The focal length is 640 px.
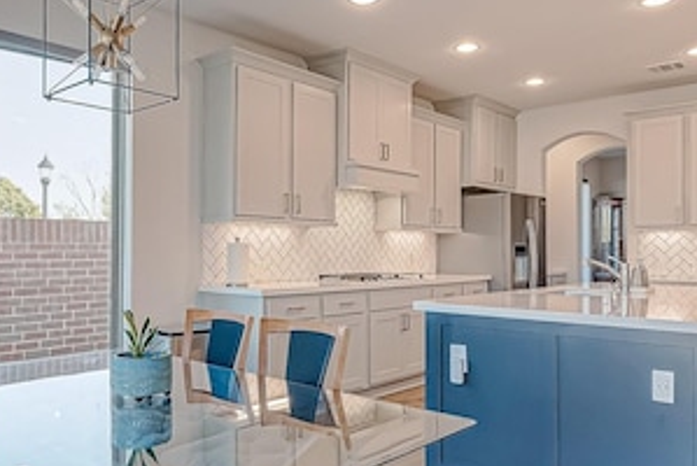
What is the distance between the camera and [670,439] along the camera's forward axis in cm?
246

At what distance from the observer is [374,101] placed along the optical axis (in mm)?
5247

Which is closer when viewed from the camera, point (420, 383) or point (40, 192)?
point (40, 192)

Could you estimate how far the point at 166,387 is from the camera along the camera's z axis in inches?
80.4

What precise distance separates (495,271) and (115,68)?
503 cm

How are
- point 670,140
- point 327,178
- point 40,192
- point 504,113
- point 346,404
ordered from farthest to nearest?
point 504,113 → point 670,140 → point 327,178 → point 40,192 → point 346,404

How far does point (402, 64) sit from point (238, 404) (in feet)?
12.7

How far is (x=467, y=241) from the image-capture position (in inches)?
262

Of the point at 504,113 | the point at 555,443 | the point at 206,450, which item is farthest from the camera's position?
the point at 504,113

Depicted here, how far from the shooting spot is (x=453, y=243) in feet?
22.1

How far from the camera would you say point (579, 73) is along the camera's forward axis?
5708 mm

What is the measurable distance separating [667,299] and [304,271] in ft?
8.95

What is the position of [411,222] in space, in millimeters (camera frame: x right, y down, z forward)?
(562, -97, 5961)

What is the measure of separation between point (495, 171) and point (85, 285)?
14.6ft

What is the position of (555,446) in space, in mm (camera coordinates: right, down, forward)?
(850, 884, 2716)

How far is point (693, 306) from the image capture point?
3002 mm

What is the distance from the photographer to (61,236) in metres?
3.69

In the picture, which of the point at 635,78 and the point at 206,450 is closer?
the point at 206,450

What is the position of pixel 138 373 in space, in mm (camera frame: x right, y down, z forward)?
(-656, 438, 1950)

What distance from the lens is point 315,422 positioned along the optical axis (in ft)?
6.38

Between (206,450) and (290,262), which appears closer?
(206,450)

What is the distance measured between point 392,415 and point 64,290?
2503 millimetres

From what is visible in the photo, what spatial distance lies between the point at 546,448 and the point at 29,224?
9.57 ft
